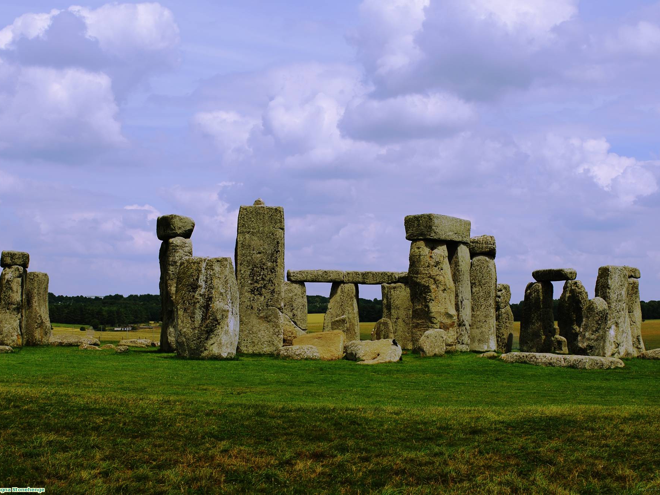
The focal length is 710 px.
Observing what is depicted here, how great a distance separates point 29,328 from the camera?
2270 centimetres

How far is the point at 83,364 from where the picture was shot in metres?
14.8

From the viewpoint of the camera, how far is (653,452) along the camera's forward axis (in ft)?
26.3

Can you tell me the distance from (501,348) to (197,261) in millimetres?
13318

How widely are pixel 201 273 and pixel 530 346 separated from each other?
12.7 m

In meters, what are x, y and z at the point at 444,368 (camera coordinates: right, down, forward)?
(2.60, 2.74, 16.13)

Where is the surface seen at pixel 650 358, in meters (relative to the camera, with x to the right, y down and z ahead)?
(9.38, 3.25, 20.86)

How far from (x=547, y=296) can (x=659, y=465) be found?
1634cm

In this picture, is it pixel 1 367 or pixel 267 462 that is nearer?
pixel 267 462

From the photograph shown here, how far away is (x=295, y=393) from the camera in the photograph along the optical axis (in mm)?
11207

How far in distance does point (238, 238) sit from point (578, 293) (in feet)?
31.9

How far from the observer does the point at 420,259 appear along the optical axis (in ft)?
66.0

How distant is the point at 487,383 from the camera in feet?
45.2

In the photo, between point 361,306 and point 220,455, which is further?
point 361,306

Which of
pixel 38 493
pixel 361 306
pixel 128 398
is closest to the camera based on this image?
pixel 38 493

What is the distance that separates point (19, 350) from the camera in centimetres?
1970

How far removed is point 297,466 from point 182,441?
1431mm

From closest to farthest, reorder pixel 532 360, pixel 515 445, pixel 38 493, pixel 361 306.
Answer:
pixel 38 493, pixel 515 445, pixel 532 360, pixel 361 306

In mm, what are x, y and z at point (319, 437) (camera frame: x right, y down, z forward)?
(-124, 2190, 8179)

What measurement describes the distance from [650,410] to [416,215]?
36.9ft

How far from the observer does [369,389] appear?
39.6 feet

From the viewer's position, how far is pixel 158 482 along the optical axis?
686 centimetres

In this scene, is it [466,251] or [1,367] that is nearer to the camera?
[1,367]
